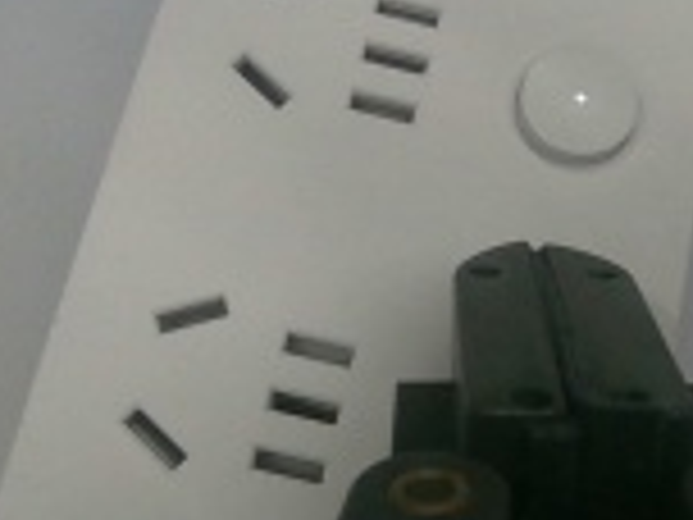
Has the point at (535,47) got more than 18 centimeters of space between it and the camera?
No
